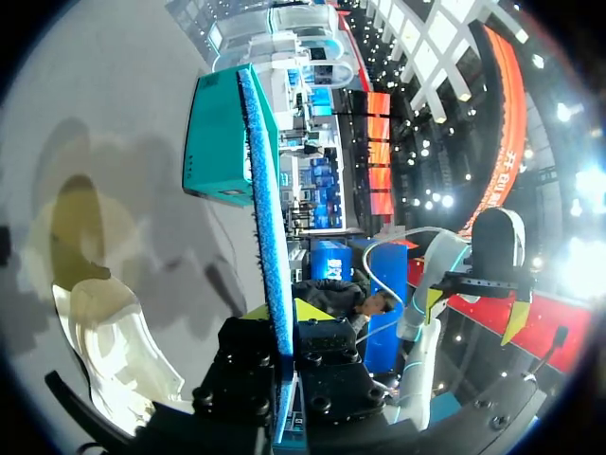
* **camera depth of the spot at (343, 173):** 20.9 feet
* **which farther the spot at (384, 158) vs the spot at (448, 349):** the spot at (384, 158)
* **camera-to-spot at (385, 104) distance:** 19.1 feet
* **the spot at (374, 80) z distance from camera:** 18.9 feet
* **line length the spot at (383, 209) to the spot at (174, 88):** 21.9 feet
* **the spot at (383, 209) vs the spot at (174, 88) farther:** the spot at (383, 209)
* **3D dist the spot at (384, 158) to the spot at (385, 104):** 7.1 feet
